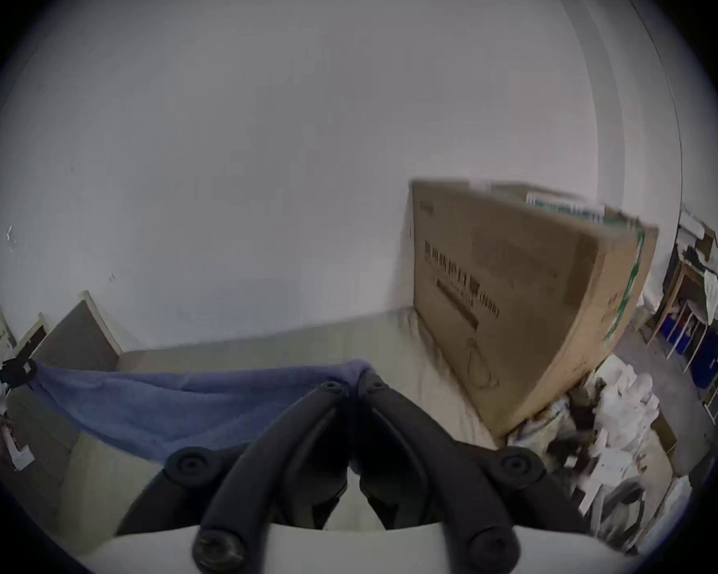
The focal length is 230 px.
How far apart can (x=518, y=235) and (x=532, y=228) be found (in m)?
0.034

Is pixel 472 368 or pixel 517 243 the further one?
pixel 472 368

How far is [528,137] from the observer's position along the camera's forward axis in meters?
0.636

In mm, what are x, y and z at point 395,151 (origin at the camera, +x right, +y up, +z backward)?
(116, 419, -620)

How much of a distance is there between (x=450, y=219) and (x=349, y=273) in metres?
0.396

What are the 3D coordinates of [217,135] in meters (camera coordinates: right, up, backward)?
(-0.416, 0.443, -0.488)

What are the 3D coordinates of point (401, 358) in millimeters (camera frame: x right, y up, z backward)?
(129, -218, -673)

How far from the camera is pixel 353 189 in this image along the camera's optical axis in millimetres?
657

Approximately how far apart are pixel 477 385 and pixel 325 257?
589 millimetres

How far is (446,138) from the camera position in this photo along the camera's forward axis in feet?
2.025

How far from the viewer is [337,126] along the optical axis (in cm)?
55.5

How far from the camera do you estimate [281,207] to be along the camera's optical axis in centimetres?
64.1

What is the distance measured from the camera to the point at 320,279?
2.566 feet

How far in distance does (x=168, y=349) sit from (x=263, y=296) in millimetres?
569

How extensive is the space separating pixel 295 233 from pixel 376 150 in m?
0.363

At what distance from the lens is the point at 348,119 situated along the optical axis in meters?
0.549

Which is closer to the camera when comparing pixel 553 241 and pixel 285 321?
pixel 553 241

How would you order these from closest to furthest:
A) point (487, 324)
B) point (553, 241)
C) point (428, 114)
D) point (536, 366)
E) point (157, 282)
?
point (553, 241) → point (536, 366) → point (487, 324) → point (428, 114) → point (157, 282)

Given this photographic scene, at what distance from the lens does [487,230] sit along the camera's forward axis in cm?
38.4

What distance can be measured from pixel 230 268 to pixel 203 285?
138 mm

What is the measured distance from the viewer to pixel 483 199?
37.5 cm

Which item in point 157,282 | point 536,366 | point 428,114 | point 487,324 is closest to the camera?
point 536,366

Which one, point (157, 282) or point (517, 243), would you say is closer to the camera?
point (517, 243)
